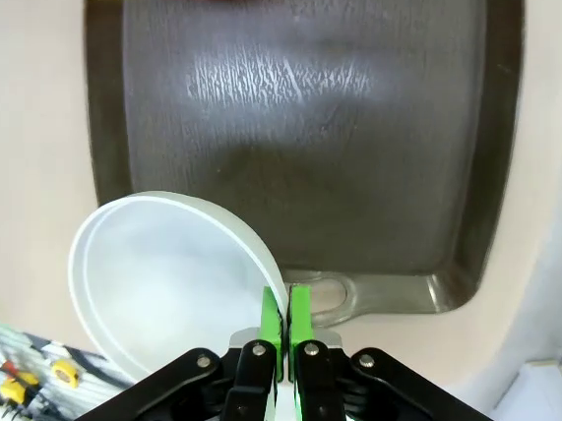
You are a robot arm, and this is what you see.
The camera is separated from the spot at pixel column 281, row 337 by 119 millimetres.
The camera is separated from the tray located at column 355, row 117 by 221 millimetres.
The camera is separated from the spot at pixel column 201, row 140 by 237 millimetres.
The camera is separated from the bowl located at column 159, row 275 by 171 millimetres.
The camera is separated from the spot at pixel column 324, row 216 by 250 millimetres.
The camera is separated from the spot at pixel column 533, row 202 by 234 millimetres.
Along the camera's viewing axis, the spot at pixel column 171, row 106 is 230 millimetres out.
The depth of the spot at pixel column 441, row 248 is 251 millimetres.
